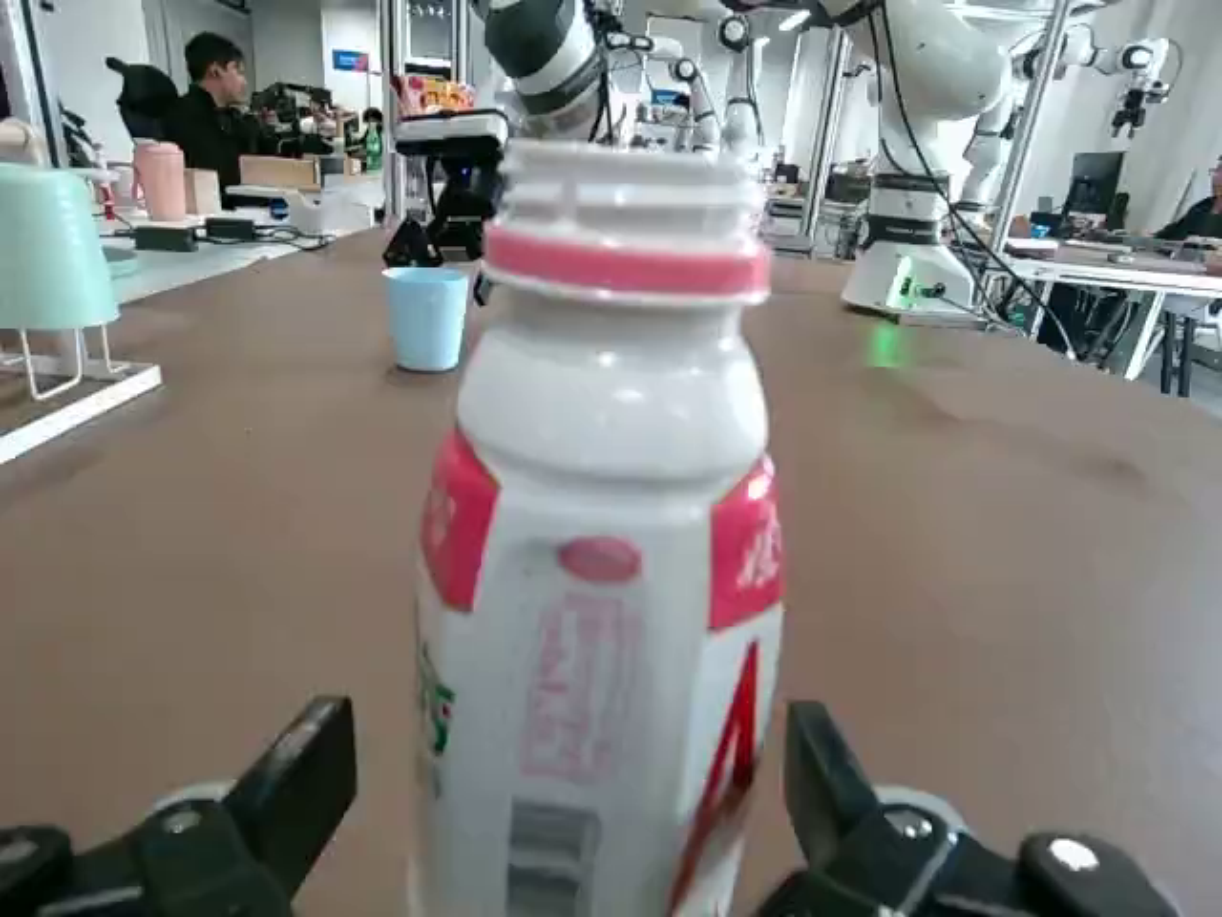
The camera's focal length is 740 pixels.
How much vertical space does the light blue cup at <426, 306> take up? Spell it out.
eight centimetres
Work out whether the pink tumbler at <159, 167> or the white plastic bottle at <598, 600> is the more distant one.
the pink tumbler
